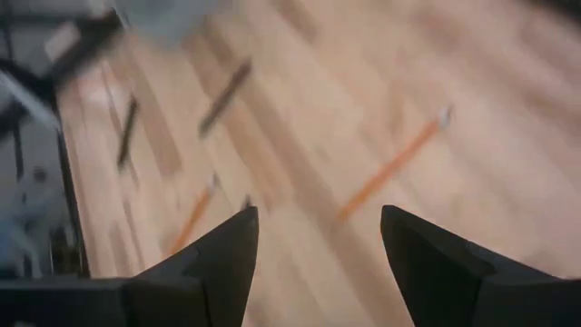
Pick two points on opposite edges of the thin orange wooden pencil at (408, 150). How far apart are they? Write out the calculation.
Physical size: about 18.1 cm
Endpoints: (338, 218), (450, 111)
Size in pixels = sqrt((450 - 338)^2 + (218 - 111)^2) = 155 px
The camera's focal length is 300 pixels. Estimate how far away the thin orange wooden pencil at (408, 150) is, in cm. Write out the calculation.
Distance = focal length * physical size / size in pixels = 300 * 18.1 / 155 = 35.0 cm
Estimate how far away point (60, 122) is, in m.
0.634
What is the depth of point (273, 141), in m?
0.417
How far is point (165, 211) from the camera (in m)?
0.454
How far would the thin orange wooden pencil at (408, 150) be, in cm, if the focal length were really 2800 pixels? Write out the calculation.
Distance = focal length * physical size / size in pixels = 2800 * 18.1 / 155 = 327.0 cm
